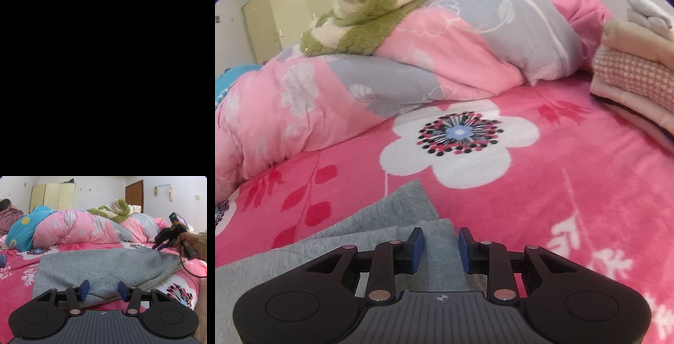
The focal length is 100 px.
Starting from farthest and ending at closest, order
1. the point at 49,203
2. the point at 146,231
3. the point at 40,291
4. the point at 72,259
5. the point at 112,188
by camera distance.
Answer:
the point at 112,188 > the point at 49,203 > the point at 146,231 > the point at 72,259 > the point at 40,291

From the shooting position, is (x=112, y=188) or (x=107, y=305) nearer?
(x=107, y=305)

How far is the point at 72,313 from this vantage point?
5.8 centimetres

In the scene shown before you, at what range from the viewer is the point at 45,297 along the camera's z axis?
2.99 inches

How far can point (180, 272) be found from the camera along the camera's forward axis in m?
0.252

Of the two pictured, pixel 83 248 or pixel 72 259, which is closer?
pixel 72 259

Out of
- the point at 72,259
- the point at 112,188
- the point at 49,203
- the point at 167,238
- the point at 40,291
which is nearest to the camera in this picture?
the point at 40,291

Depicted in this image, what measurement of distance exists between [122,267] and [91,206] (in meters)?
2.673

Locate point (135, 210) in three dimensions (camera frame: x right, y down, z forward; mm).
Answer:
(279, -442, 741)

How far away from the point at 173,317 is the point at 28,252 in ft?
1.841

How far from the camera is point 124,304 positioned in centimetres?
14.9

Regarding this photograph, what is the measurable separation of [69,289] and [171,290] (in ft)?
0.681

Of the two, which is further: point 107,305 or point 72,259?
point 72,259

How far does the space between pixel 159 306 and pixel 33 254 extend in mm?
507

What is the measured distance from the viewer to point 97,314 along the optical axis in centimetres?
6.1

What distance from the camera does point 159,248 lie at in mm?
361

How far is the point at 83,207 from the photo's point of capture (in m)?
2.321

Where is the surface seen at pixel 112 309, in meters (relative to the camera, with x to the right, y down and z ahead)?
(0.013, 0.075, 0.137)

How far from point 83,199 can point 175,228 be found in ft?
8.722

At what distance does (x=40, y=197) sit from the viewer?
1.456 metres

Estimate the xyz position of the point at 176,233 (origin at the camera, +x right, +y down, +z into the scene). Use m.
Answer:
(0.259, -0.099, 0.266)

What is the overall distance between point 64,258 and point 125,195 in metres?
3.200

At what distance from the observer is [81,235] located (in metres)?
0.539
